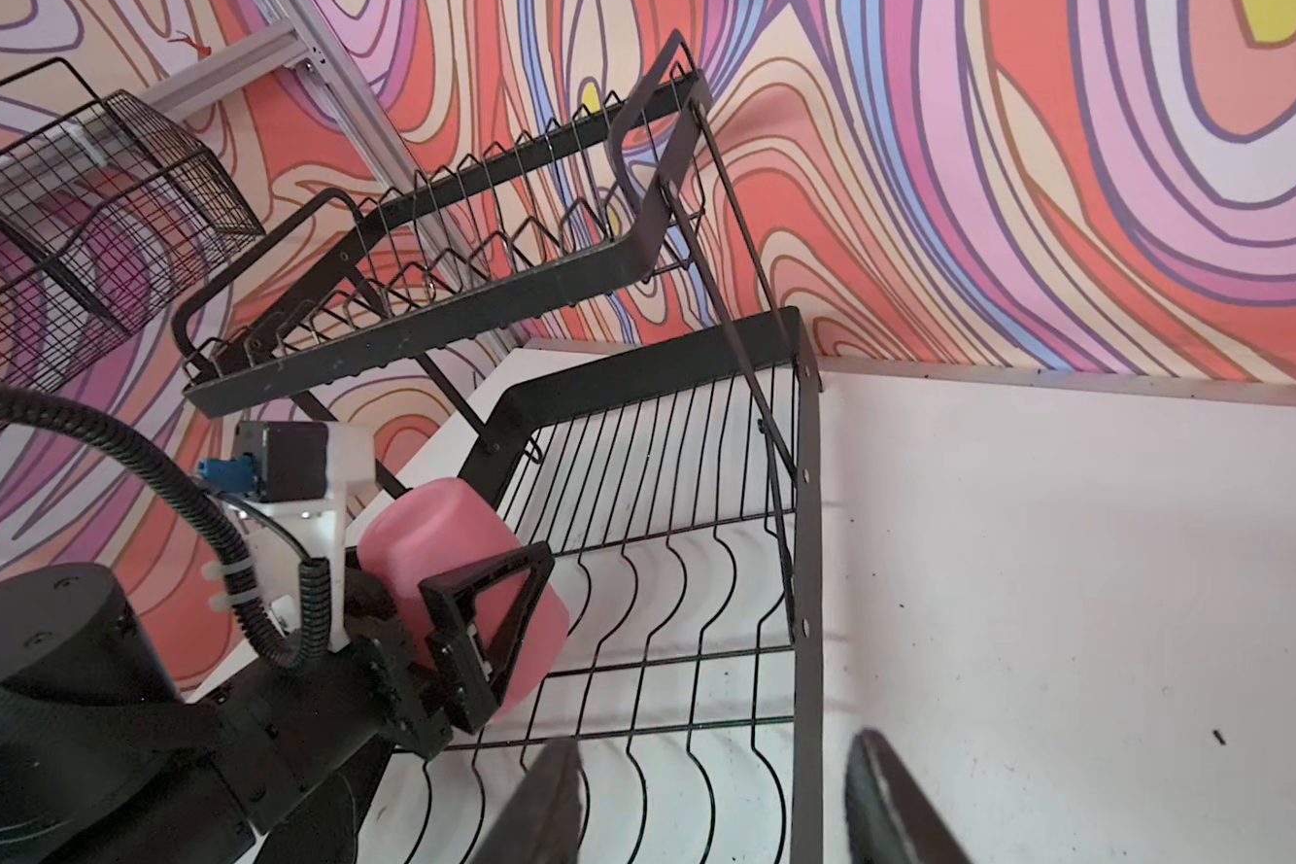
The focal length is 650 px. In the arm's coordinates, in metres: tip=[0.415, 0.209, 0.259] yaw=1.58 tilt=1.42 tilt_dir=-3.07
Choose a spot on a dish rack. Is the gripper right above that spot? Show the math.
Dish rack: at (801, 541)
Where the gripper would land: below the picture
Gap right in the picture ≈ -0.010 m
Gap up in the picture ≈ 0.194 m
Picture right, in the arm's axes = (cos(yaw), sin(yaw)) = (cos(1.58), sin(1.58)) = (-0.009, 1.000)
Picture up, in the arm's axes = (-sin(yaw), cos(yaw)) = (-1.000, -0.009)
Move = gap right * picture right + gap up * picture up = -0.010 * (-0.009, 1.000) + 0.194 * (-1.000, -0.009) = (-0.194, -0.012) m
Goal = tip + move = (0.415, 0.209) + (-0.194, -0.012) = (0.221, 0.197) m
Distance to move = sqrt((-0.194)^2 + (-0.012)^2) = 0.194 m
Lined up (within 0.02 m)? 0.194 >= 0.02, so no
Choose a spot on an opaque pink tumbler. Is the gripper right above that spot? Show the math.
Opaque pink tumbler: at (422, 536)
Where the gripper would land: below the picture
Gap right in the picture ≈ -0.173 m
Gap up in the picture ≈ 0.173 m
Picture right, in the arm's axes = (cos(yaw), sin(yaw)) = (cos(1.58), sin(1.58)) = (-0.009, 1.000)
Picture up, in the arm's axes = (-sin(yaw), cos(yaw)) = (-1.000, -0.009)
Move = gap right * picture right + gap up * picture up = -0.173 * (-0.009, 1.000) + 0.173 * (-1.000, -0.009) = (-0.171, -0.175) m
Goal = tip + move = (0.415, 0.209) + (-0.171, -0.175) = (0.244, 0.034) m
Distance to move = sqrt((-0.171)^2 + (-0.175)^2) = 0.245 m
Lined up (within 0.02 m)? 0.245 >= 0.02, so no
